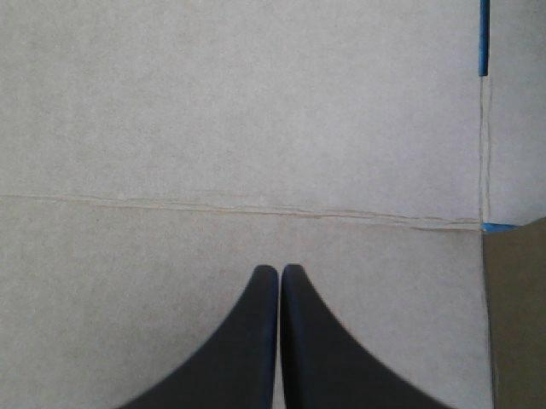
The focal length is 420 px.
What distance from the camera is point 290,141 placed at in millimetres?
186

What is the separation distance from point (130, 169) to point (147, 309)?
0.06 m

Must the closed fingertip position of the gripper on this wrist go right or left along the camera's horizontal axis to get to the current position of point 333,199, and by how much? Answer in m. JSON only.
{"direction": "right", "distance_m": 0.025}

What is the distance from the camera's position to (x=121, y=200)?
196mm

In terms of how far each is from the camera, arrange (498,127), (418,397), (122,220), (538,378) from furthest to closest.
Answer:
1. (122,220)
2. (498,127)
3. (538,378)
4. (418,397)

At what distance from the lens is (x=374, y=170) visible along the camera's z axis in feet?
0.59

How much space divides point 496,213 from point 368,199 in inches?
1.97

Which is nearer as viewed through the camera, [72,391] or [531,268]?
[531,268]

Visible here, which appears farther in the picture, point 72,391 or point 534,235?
point 72,391

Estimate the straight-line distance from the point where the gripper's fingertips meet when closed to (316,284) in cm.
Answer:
5.9

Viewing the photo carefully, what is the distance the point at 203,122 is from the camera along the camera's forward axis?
7.62 inches

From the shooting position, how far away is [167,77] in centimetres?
19.8

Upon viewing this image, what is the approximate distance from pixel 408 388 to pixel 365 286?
0.11 m

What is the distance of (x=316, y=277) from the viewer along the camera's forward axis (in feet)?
0.58

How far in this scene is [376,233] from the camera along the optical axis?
176 millimetres

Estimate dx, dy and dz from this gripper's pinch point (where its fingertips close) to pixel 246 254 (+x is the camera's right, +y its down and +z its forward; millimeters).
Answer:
(-12, -2, 62)

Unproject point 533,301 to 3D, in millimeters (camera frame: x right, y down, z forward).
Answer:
(89, 40, 145)

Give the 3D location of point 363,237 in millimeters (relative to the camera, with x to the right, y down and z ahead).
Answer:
(39, 22, 177)

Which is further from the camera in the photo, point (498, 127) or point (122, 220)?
point (122, 220)

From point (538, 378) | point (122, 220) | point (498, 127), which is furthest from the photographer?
point (122, 220)

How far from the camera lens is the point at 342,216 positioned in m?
0.18

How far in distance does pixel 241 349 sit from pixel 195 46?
0.511 ft

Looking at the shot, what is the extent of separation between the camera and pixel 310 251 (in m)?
0.18

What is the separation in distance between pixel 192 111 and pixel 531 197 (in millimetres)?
147

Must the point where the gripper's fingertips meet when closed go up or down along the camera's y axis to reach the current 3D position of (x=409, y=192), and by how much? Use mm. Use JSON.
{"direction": "up", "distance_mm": 29}

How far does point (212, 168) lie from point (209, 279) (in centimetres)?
5.0

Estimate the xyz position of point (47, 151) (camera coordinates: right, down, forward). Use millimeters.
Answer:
(-108, -16, 204)
